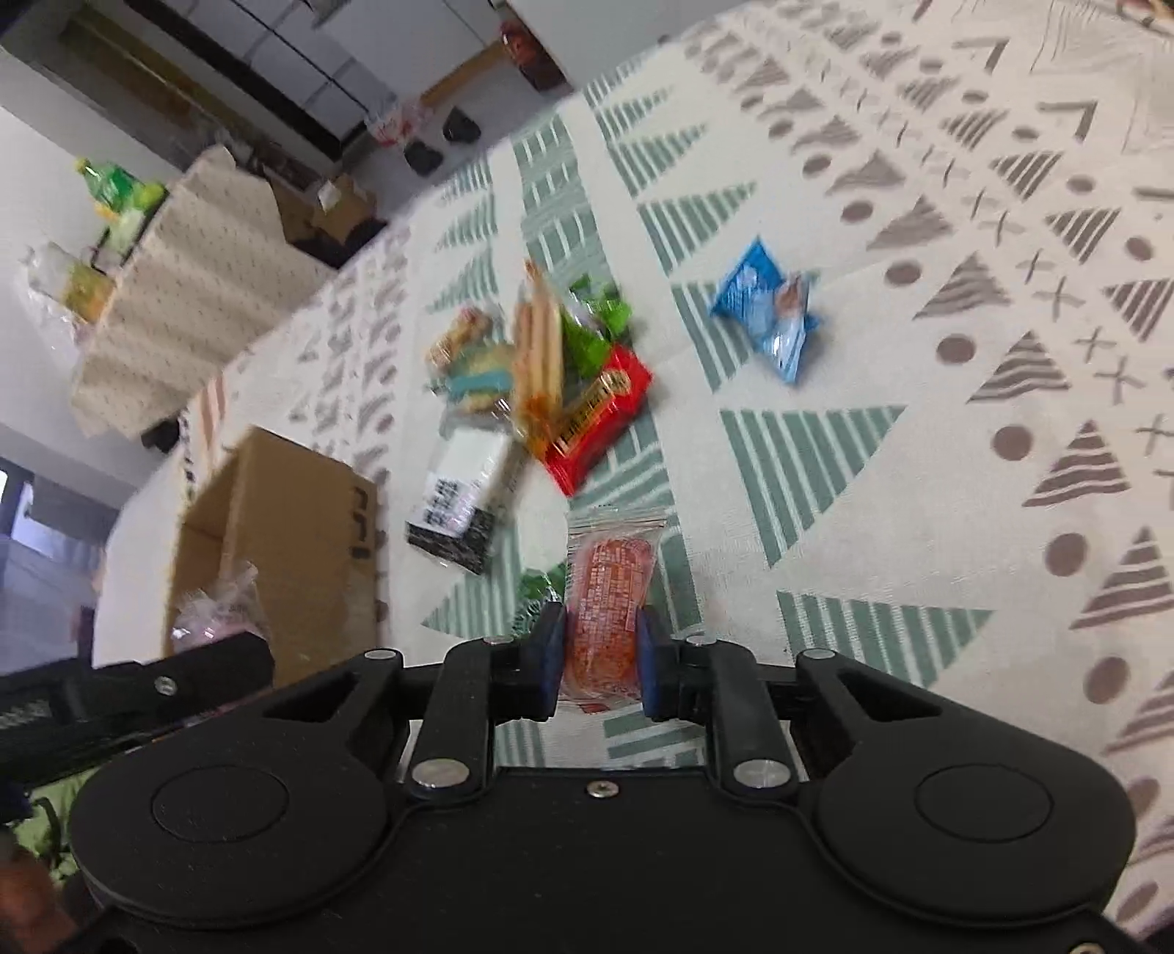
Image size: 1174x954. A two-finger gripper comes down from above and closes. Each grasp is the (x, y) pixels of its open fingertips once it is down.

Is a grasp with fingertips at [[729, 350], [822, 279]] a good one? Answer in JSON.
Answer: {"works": true}

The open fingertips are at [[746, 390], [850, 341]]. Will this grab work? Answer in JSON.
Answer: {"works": false, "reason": "slips"}

